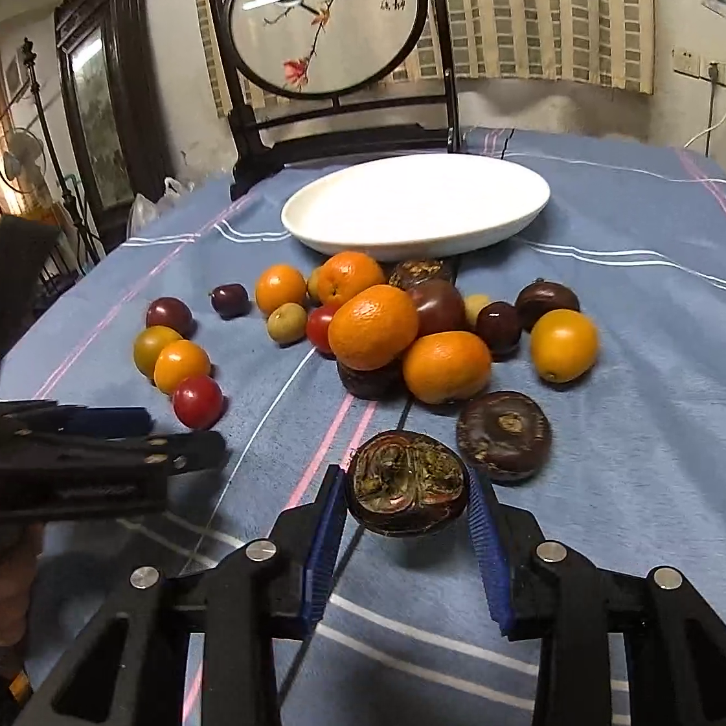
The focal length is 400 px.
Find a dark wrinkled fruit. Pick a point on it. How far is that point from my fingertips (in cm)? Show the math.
Where the fingertips would meet: pixel (411, 485), depth ≈ 12.9 cm
Dark wrinkled fruit: pixel (407, 482), depth ≈ 11.1 cm
Forward = object depth - fingertip depth = 11.1 - 12.9 = -1.8 cm
Right of the fingertips ≈ -0.1 cm
Down from the fingertips ≈ -0.6 cm
Total distance = sqrt(forward^2 + right^2 + down^2) = sqrt((-1.8)^2 + (-0.1)^2 + (-0.6)^2) = 1.9 cm
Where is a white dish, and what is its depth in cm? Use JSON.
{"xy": [416, 203], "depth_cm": 39.1}
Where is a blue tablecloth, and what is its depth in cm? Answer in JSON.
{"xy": [696, 337], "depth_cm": 21.1}
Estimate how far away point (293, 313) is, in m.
0.246
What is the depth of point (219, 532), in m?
0.158
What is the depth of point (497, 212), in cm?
35.4
